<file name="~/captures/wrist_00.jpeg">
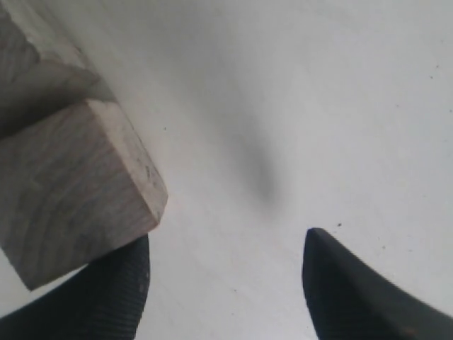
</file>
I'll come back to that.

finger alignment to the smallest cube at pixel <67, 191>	44 mm to the left, 32 mm up
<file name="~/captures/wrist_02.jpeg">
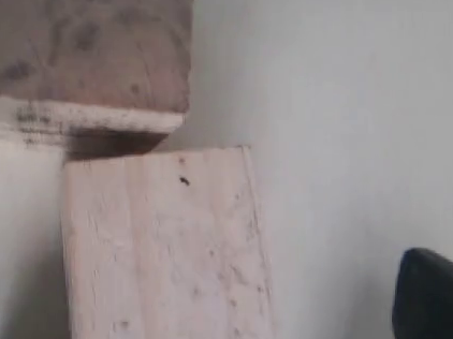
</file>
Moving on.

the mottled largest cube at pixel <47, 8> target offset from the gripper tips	37 mm to the left, 57 mm up, 44 mm forward
